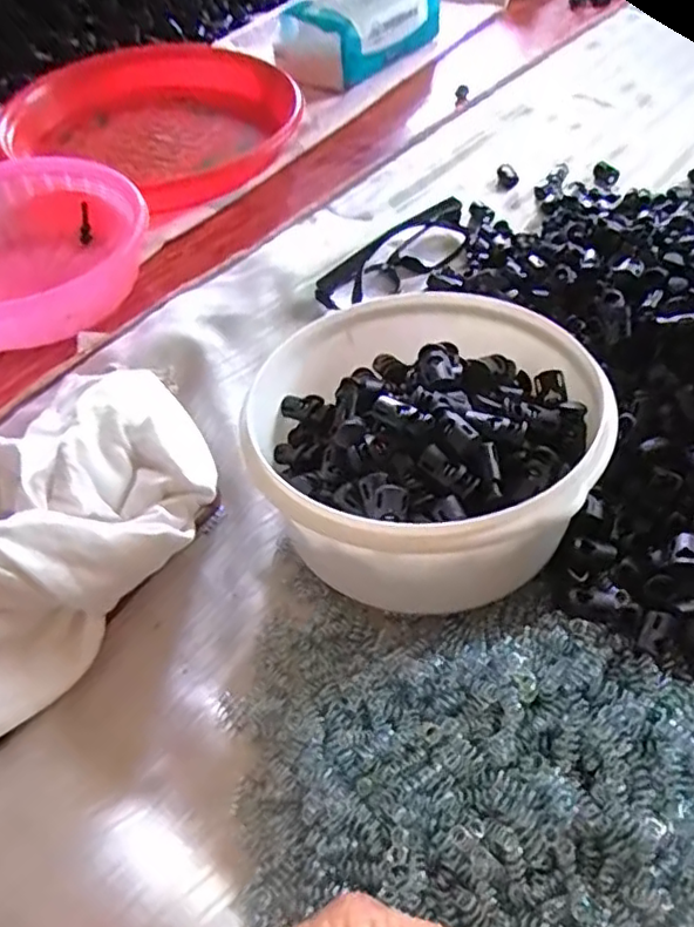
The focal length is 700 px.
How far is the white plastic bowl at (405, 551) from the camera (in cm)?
33.8
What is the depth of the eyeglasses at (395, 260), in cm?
47.5
